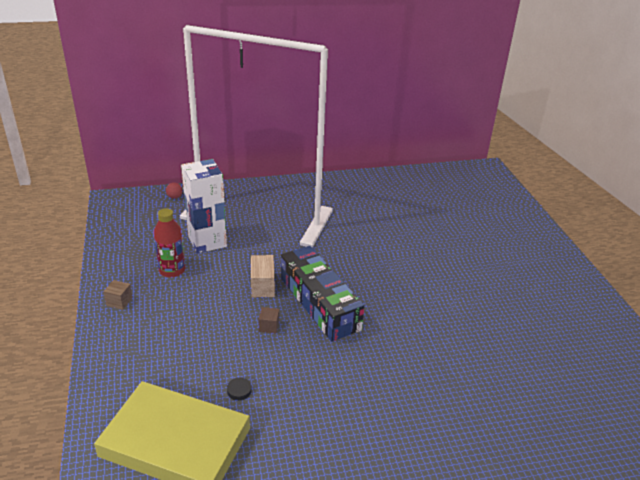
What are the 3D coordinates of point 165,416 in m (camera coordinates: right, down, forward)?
(-0.248, 0.284, 1.060)

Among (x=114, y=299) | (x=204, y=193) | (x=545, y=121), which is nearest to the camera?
(x=114, y=299)

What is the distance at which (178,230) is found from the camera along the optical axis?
1347 mm

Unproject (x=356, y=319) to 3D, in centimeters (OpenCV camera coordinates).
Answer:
(7.0, 15.2, 125.8)

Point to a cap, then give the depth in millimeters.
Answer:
[239, 389], 1140 millimeters

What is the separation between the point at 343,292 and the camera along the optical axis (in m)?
1.272

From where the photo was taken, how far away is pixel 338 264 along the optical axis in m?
1.450

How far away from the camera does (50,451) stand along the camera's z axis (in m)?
2.048

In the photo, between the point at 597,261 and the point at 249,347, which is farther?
the point at 597,261

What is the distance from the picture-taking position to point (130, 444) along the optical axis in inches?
39.94

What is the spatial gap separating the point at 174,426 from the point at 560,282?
0.869 metres

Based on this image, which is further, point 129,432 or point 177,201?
point 177,201

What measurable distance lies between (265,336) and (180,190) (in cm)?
53.0

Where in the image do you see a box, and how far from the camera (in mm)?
[204,205], 1399 mm

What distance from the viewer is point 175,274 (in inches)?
54.79

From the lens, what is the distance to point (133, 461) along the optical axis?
3.291ft

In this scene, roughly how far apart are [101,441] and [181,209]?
69.9cm

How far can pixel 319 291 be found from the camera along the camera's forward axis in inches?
50.08

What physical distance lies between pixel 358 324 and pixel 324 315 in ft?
0.232
